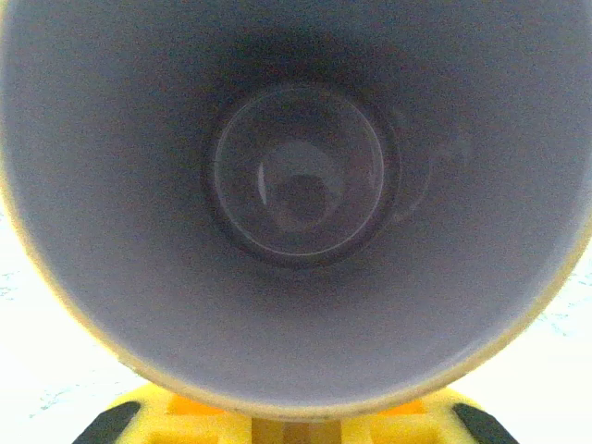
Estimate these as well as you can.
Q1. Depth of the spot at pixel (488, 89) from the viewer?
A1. The spot at pixel (488, 89) is at a depth of 7 cm.

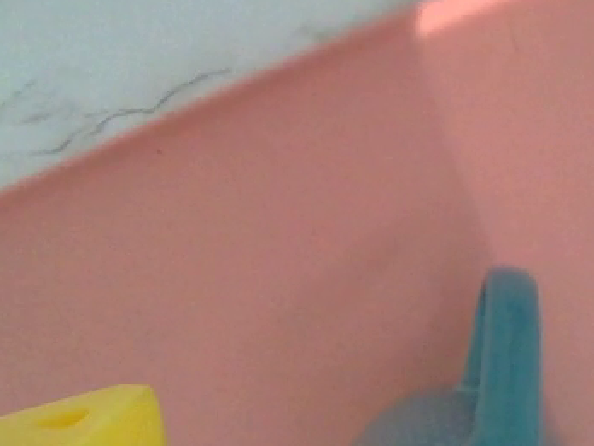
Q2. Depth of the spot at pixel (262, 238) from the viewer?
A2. The spot at pixel (262, 238) is at a depth of 25 cm.

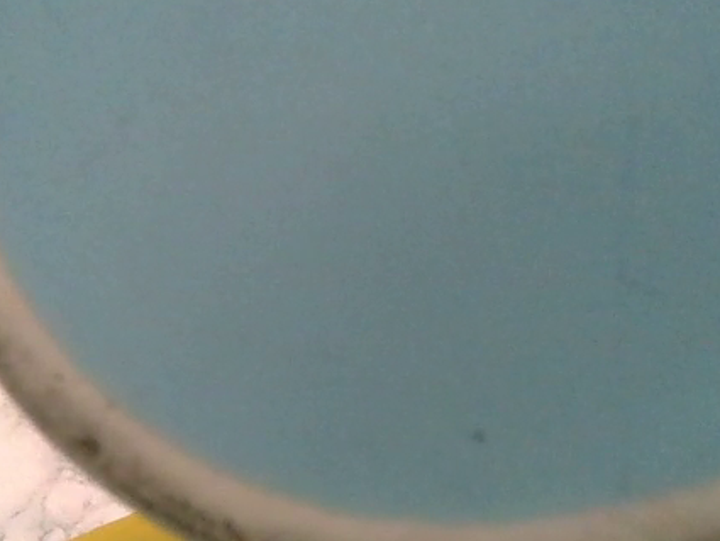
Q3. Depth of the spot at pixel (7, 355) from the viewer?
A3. The spot at pixel (7, 355) is at a depth of 5 cm.

